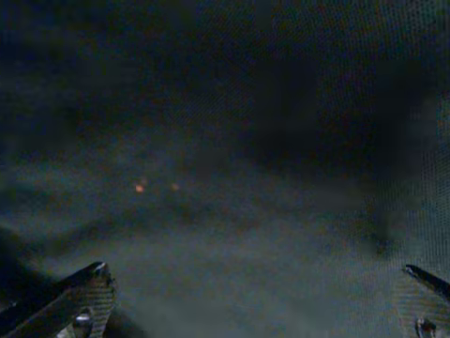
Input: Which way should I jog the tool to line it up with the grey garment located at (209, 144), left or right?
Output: That's left.
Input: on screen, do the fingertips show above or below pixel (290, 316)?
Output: The fingertips appear above pixel (290, 316) in the 2D image.
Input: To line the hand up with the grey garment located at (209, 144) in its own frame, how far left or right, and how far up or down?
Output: Go 0.017 metres to the left and 0.030 metres up.
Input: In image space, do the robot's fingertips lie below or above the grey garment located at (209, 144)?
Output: The robot's fingertips appear below the grey garment located at (209, 144) in the photo.
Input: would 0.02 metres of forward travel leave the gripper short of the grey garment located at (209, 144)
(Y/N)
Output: Y.
